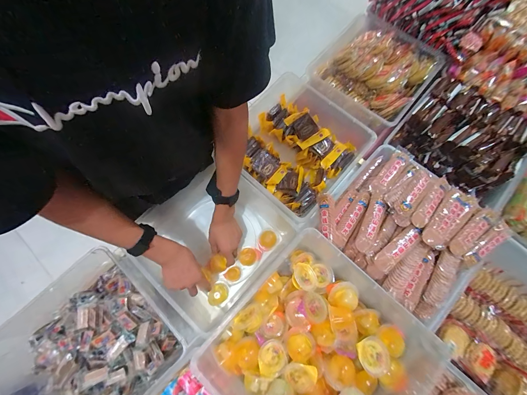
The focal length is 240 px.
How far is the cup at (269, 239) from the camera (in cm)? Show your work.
Edge pixels: (267, 230), (267, 251)
True size ≈ 5.6 cm
Apparent size = 251 − 230 = 21 px
Distance from the camera = focal length × true size / apparent size = 240 × 5.6 / 21 = 64.0 cm
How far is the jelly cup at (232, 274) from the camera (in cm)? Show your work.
Edge pixels: (239, 267), (227, 280)
True size ≈ 4.7 cm
Apparent size = √((239 − 227)² + (280 − 267)²) = 18 px
Distance from the camera = focal length × true size / apparent size = 240 × 4.7 / 18 = 62.7 cm
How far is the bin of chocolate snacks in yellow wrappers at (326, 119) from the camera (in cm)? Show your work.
Edge pixels: (250, 103), (344, 178)
True size ≈ 32.0 cm
Apparent size = √((344 − 250)² + (178 − 103)²) = 120 px
Distance from the camera = focal length × true size / apparent size = 240 × 32.0 / 120 = 64.0 cm
